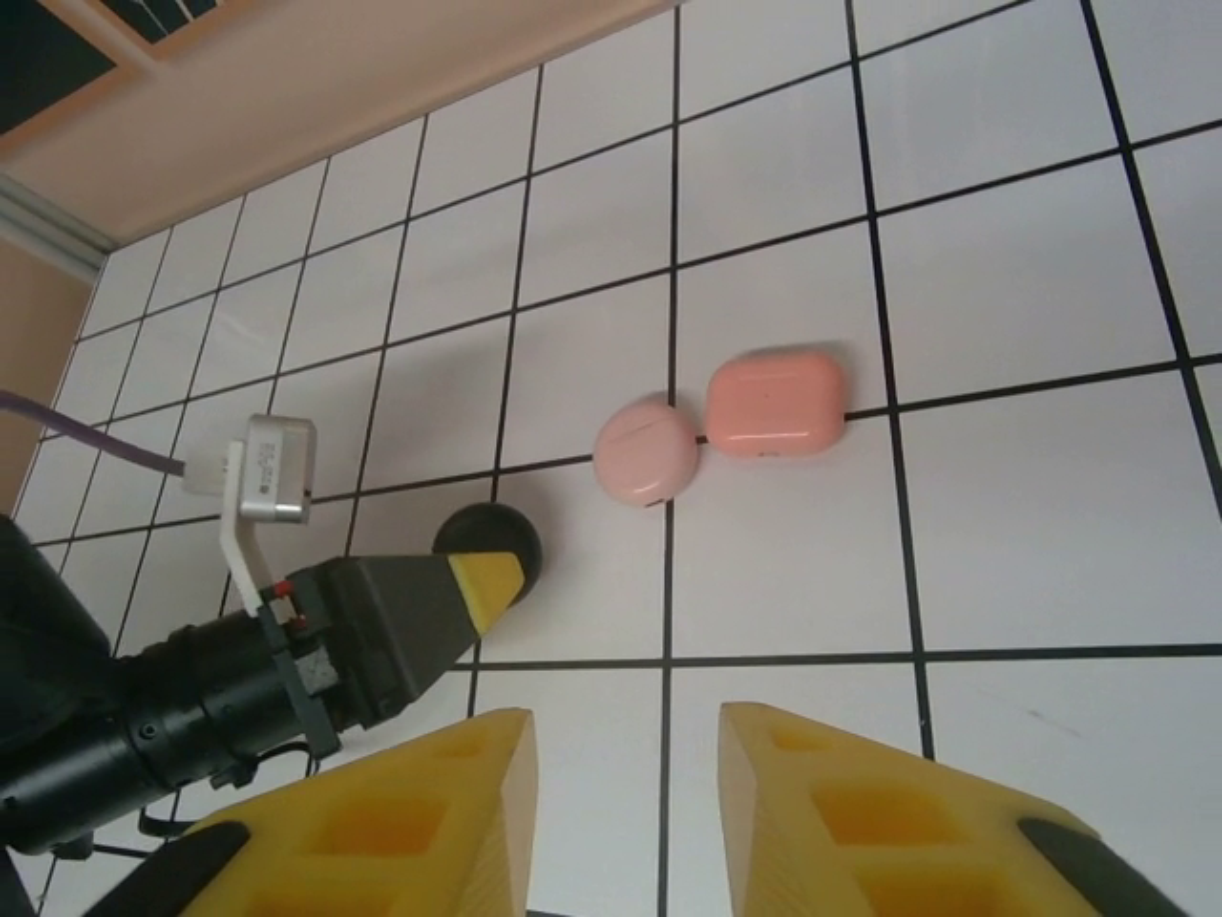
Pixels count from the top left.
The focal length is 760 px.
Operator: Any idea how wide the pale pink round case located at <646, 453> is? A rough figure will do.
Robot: 5 centimetres
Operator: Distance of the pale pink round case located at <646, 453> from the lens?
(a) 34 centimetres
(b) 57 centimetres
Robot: a
